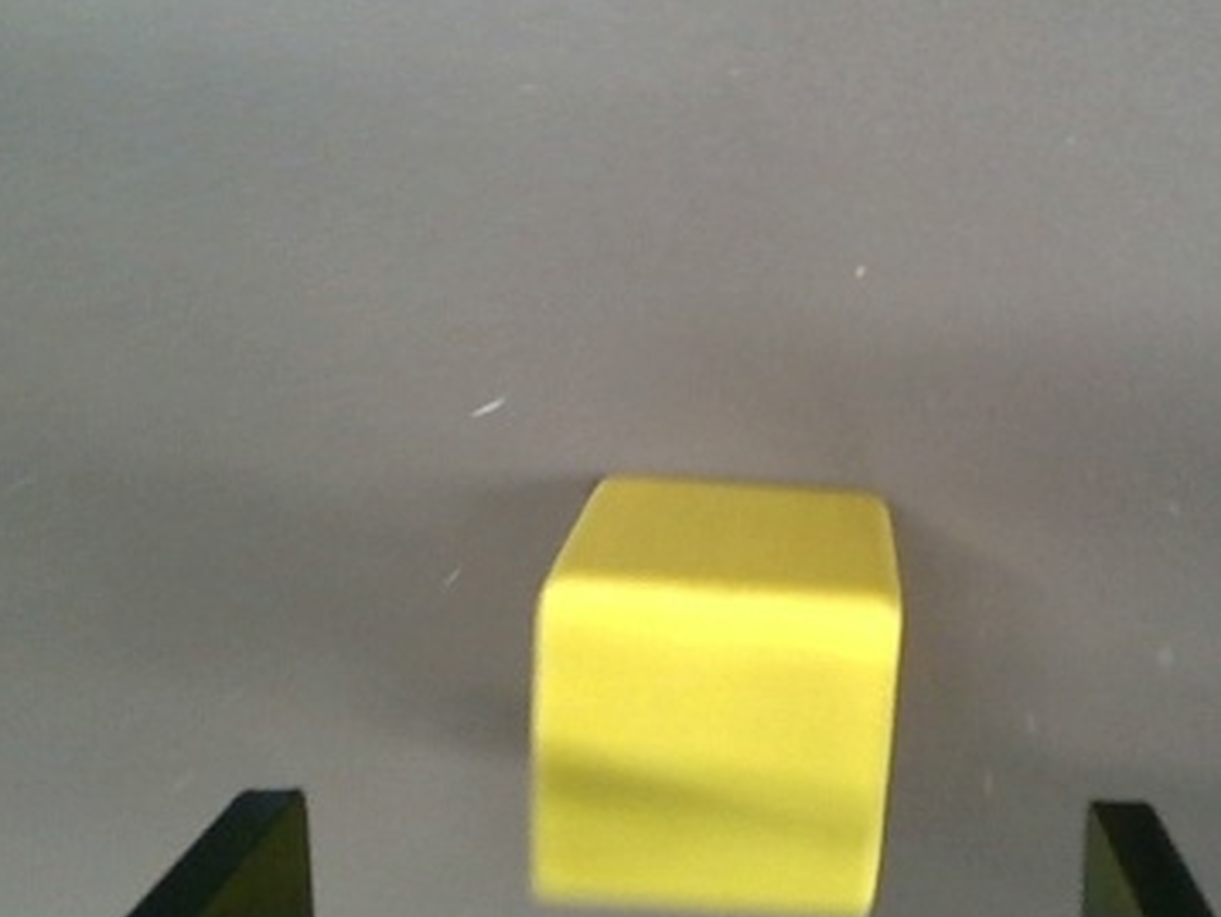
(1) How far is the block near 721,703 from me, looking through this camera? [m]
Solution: Approximately 0.180 m.
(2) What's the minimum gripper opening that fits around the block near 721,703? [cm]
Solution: About 5.0 cm across.
